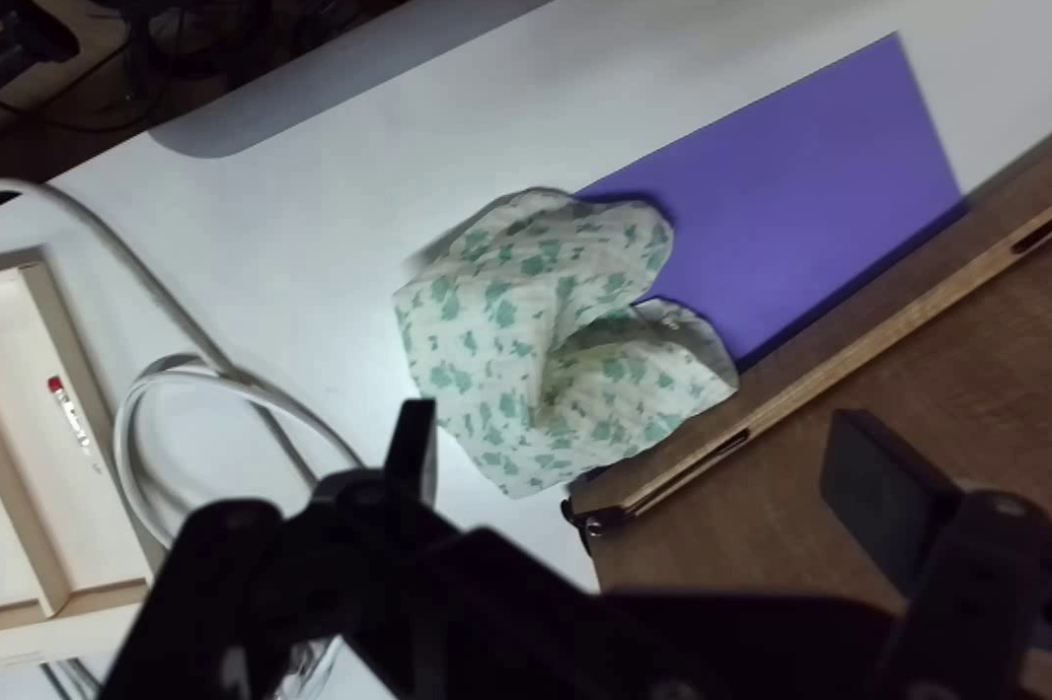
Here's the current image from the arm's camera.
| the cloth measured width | 14.1 centimeters. |
